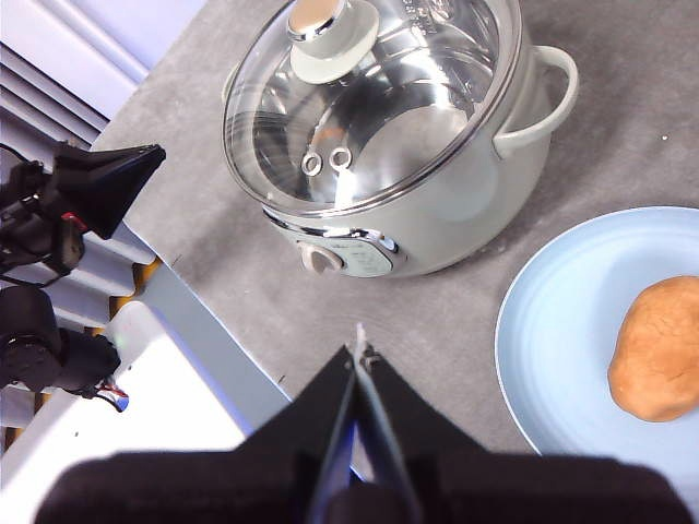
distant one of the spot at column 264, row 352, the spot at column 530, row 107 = spot at column 264, row 352
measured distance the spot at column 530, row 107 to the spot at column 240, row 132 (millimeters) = 221
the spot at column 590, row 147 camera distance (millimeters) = 407
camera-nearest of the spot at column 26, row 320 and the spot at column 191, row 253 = spot at column 26, row 320
